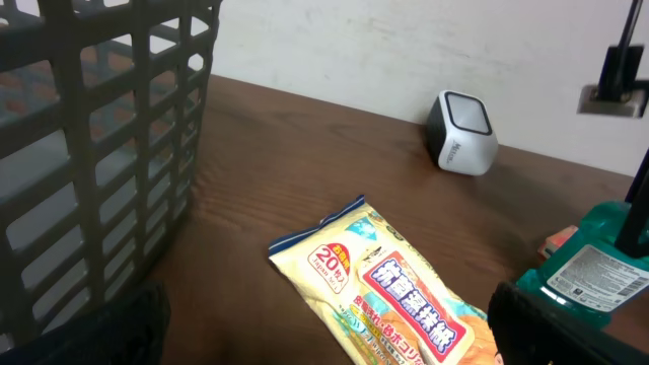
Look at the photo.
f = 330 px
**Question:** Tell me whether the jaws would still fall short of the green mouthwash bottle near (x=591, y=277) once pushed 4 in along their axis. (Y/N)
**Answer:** Y.

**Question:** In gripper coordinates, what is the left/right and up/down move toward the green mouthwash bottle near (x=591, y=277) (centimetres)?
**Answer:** 22.2 cm to the right, 11.8 cm down.

